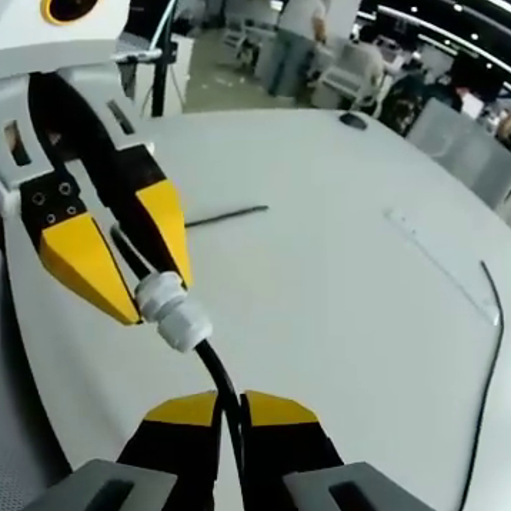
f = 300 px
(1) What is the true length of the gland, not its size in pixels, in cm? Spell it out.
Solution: three centimetres
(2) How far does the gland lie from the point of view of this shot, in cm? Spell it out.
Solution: eleven centimetres
